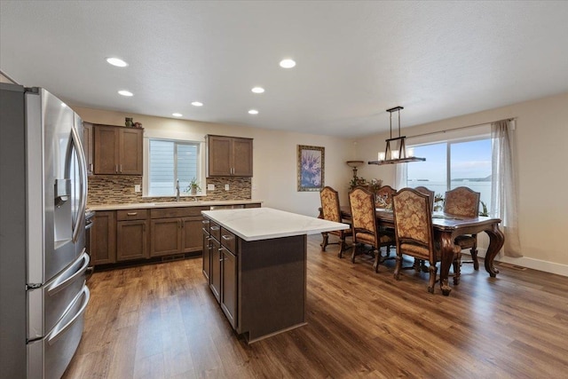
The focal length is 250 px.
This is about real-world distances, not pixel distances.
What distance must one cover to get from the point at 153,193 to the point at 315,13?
13.1 feet

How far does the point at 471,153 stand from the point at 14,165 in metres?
5.79

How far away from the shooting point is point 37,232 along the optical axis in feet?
4.18

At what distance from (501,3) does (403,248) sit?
8.21ft

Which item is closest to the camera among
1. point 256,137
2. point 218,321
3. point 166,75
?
point 218,321

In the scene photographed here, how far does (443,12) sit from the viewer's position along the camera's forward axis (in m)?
1.72

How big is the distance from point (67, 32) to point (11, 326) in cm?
210

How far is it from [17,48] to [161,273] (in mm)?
2832

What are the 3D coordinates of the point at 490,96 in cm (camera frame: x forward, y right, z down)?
(342, 288, -130)

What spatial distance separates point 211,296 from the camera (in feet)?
8.86

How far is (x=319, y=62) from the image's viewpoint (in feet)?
8.02

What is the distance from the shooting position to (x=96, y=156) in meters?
3.79

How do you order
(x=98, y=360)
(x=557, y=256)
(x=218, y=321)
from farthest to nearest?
(x=557, y=256) → (x=218, y=321) → (x=98, y=360)

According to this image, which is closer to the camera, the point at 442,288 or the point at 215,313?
the point at 215,313

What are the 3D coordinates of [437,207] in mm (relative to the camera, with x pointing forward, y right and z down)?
(4148, 2605, 300)

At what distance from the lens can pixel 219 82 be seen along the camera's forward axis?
2939 millimetres

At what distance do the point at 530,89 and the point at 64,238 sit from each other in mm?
5096

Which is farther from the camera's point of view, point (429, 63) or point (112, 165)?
point (112, 165)

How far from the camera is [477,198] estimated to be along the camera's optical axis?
3.57 metres

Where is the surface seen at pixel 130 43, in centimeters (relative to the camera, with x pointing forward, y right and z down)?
(212, -133, -126)

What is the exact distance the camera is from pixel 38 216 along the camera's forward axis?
4.19ft

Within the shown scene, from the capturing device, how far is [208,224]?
111 inches

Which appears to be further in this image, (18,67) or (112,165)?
(112,165)
